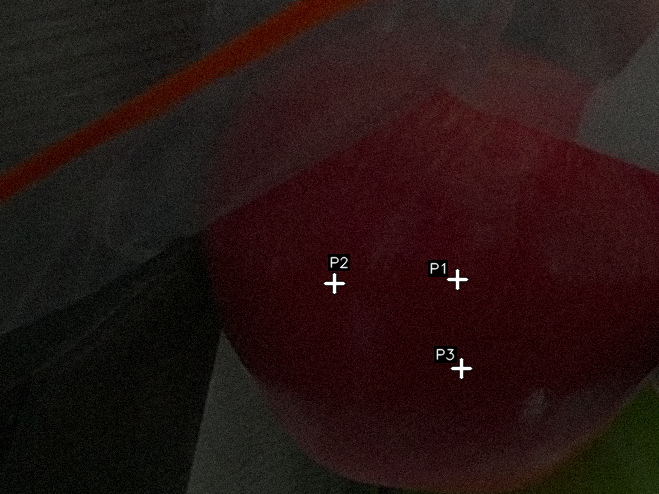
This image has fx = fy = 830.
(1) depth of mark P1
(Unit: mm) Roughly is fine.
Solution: I'd estimate 112 mm.
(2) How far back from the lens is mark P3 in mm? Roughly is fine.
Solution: That's 114 mm.
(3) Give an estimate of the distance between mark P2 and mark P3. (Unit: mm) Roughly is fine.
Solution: Estimated: 21 mm.
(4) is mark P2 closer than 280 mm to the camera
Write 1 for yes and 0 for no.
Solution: 1
